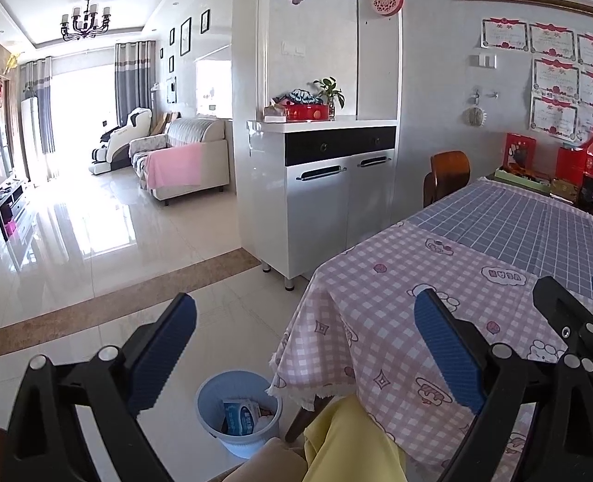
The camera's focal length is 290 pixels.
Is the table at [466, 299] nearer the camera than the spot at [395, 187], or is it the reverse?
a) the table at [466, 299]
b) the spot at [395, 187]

a

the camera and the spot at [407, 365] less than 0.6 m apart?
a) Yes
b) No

a

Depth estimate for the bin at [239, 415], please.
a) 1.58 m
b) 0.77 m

b

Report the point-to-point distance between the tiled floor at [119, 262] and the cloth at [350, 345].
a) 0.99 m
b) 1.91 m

b

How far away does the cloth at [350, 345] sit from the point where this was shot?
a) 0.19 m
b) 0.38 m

b

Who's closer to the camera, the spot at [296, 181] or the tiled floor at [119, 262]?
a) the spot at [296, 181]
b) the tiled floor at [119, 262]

a

